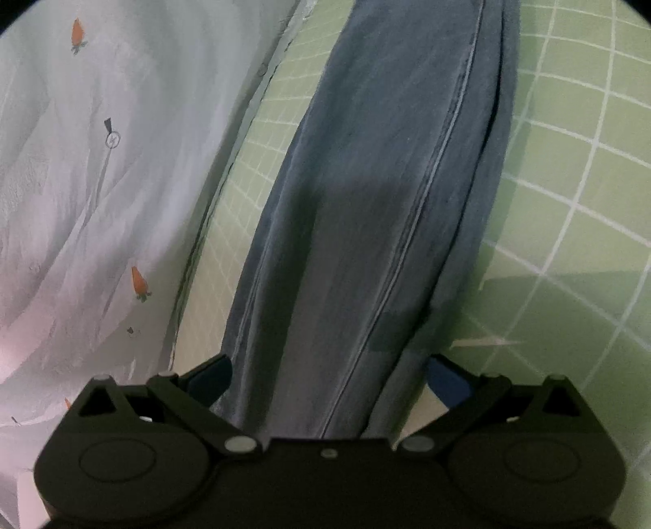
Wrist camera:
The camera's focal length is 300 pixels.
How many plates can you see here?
There are no plates in view.
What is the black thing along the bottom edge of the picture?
A robot gripper
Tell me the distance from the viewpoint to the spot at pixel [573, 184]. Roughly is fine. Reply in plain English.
In this image, the depth of the spot at pixel [573, 184] is roughly 11 cm.
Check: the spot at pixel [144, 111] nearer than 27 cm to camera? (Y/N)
N
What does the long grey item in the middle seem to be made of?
Denim-like fabric
